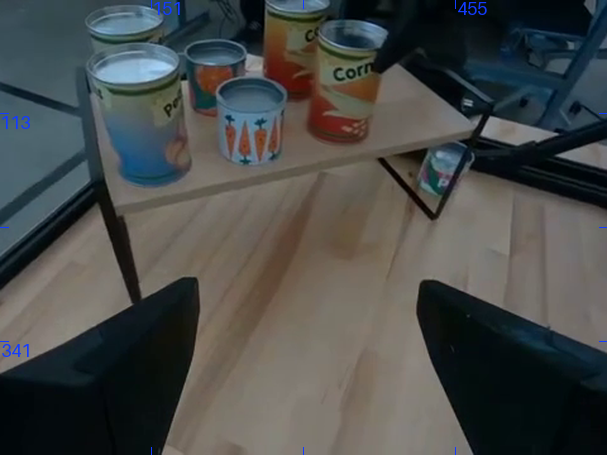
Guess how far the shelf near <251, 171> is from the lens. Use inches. 15.2 in.
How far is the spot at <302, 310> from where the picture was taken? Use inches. 18.1 in.
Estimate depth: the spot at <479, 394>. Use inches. 3.3 in.
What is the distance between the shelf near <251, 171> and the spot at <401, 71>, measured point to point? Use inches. 11.5 in.
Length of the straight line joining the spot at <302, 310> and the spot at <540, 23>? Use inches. 96.0 in.
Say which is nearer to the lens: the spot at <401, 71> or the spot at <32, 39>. The spot at <401, 71>.
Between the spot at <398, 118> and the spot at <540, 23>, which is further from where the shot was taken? The spot at <540, 23>.
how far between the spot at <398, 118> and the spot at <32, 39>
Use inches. 124.0 in.
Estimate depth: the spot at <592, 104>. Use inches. 104.9 in.
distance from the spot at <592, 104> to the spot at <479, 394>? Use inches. 127.4 in.
